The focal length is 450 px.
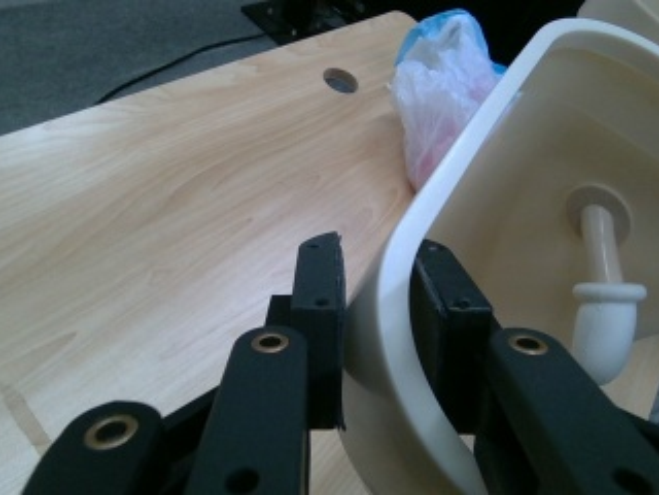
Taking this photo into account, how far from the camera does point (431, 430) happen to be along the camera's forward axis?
0.073 meters

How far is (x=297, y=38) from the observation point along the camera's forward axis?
1688 mm

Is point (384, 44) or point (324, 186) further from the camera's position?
point (384, 44)

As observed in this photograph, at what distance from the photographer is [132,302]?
13.63 inches

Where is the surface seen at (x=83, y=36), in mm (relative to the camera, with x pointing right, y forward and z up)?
(-764, 1373, 656)

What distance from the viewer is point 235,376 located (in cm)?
6.3

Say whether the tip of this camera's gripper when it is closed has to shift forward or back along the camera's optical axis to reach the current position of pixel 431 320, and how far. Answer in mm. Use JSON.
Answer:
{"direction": "back", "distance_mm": 32}

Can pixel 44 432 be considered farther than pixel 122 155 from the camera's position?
No

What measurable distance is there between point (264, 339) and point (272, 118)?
0.467 metres

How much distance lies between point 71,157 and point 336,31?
1.366 ft

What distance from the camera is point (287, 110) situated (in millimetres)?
521

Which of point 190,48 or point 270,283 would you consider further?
point 190,48

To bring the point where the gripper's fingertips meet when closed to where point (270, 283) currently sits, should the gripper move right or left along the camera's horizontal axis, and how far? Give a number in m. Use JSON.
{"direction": "left", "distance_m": 0.062}

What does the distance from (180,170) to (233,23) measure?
1450 mm

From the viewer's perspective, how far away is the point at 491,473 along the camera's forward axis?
0.222 ft

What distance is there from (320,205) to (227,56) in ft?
4.215

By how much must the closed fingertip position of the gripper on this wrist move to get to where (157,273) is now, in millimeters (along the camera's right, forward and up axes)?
(-152, 253, -15)

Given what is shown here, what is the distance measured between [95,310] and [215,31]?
4.954ft

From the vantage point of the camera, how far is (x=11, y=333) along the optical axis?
30.8 cm

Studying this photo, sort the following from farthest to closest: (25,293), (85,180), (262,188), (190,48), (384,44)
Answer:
1. (190,48)
2. (384,44)
3. (262,188)
4. (85,180)
5. (25,293)

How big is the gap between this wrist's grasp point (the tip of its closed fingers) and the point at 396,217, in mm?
381

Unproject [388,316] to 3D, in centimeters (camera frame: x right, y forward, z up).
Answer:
(1.1, 8.2, -1.3)

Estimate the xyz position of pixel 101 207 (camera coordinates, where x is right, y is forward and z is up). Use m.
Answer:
(-0.195, 0.381, 0.034)

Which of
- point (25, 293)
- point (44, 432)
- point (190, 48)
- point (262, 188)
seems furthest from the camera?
point (190, 48)

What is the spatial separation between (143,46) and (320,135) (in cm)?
120.9

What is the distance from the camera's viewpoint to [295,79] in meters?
0.556

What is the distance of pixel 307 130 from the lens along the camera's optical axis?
513 millimetres
